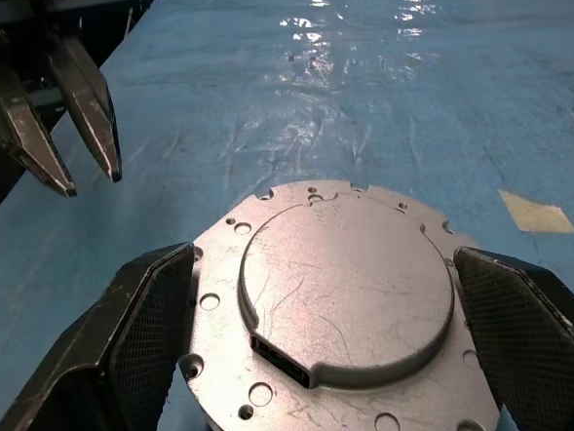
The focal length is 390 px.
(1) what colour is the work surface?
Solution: The work surface is blue.
(2) Distance of the lid @ (341, 283) from the lens, in cm?
Solution: ~9.2 cm
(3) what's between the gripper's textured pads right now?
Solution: a round metal part
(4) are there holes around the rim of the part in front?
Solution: Yes, there are several holes around its rim.
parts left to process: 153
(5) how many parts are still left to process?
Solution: 153 parts
(6) Is the gap between the camera and the surface at (137, 374) smaller than 3 cm? Reply YES or NO.
Solution: NO
